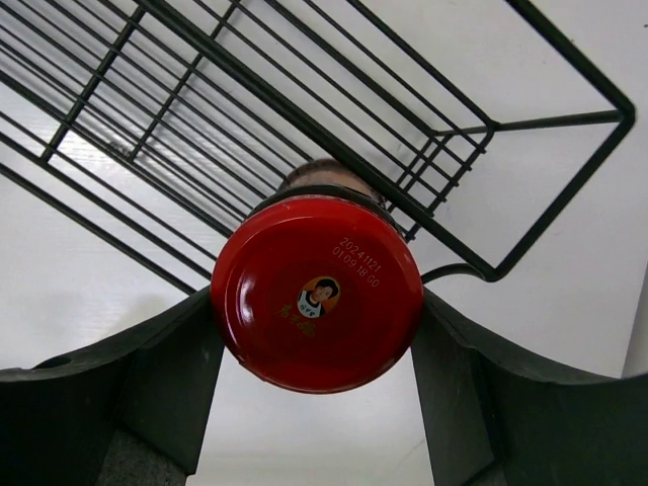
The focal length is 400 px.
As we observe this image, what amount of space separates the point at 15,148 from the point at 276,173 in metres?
0.199

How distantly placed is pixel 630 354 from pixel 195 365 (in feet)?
1.750

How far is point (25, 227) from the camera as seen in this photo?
0.379 meters

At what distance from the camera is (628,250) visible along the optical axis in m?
0.430

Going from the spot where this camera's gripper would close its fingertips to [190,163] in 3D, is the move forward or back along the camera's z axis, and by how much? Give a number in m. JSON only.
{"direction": "forward", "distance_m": 0.225}

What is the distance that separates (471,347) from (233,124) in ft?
1.113

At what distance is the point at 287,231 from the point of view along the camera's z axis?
11.4cm

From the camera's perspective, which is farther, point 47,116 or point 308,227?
point 47,116

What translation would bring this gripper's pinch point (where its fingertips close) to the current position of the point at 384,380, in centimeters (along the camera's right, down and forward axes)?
(6.3, 13.9, 29.7)

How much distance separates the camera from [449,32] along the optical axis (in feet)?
1.202

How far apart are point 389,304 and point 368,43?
0.315 meters

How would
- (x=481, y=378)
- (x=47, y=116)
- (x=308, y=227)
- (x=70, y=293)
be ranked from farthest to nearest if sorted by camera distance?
(x=70, y=293), (x=47, y=116), (x=308, y=227), (x=481, y=378)

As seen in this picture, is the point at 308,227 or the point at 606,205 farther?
the point at 606,205

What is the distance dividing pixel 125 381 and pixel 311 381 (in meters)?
0.065

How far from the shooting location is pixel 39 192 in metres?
0.218

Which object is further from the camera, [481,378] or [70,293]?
[70,293]

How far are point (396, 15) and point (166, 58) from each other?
0.693ft

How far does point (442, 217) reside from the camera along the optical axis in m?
0.407

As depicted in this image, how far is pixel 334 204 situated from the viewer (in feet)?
0.379

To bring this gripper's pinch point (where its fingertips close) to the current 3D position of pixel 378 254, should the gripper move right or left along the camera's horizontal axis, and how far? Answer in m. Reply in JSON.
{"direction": "right", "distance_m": 0.019}

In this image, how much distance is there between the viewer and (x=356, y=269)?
0.118 meters

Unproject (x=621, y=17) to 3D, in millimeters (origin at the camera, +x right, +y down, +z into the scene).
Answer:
(274, -211, 374)

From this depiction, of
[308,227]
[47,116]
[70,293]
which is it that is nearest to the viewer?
[308,227]

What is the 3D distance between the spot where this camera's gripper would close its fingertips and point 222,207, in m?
0.261

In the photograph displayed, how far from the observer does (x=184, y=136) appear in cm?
37.0

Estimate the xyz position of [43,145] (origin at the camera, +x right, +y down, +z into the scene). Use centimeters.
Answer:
(-26.7, -8.7, 36.2)

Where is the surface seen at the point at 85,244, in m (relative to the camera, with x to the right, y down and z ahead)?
(-0.243, 0.004, 0.387)
